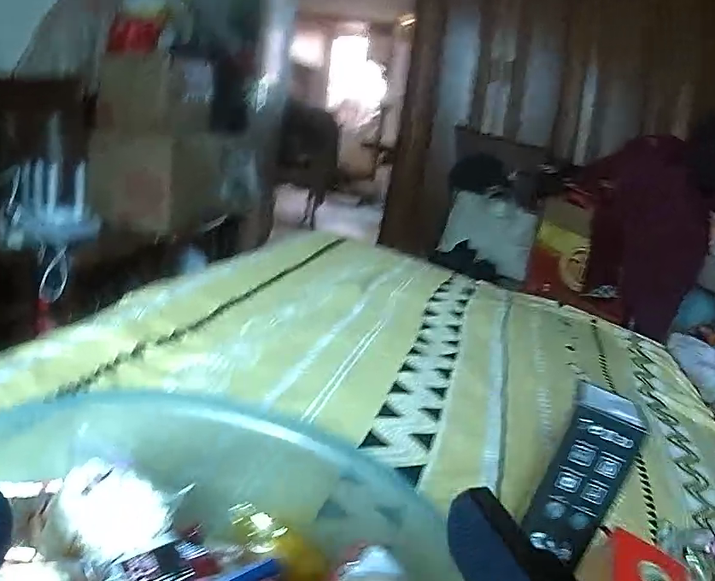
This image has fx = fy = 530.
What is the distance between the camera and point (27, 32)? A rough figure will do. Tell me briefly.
About 1.30 meters from the camera.
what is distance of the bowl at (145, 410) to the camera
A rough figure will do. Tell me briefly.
Around 0.33 meters.
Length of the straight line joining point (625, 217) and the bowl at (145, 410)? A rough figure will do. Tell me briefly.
approx 1.76 meters
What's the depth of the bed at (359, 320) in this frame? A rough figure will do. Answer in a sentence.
I'd estimate 0.91 meters.
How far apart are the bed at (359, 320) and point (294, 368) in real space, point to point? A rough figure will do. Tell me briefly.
0.25 meters
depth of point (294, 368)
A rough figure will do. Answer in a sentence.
The depth is 0.69 meters.
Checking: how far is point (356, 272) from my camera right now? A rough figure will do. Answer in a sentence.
The depth is 1.19 meters.
